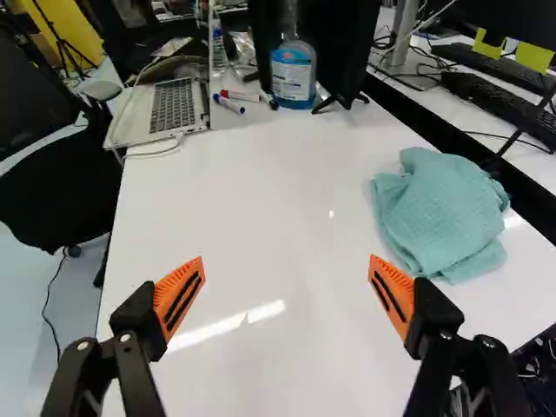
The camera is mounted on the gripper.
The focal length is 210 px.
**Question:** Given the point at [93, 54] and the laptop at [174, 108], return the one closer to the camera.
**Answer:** laptop at [174, 108]

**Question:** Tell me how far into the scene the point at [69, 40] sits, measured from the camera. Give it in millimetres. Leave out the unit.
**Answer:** 2492

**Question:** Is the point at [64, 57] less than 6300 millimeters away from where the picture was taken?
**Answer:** Yep

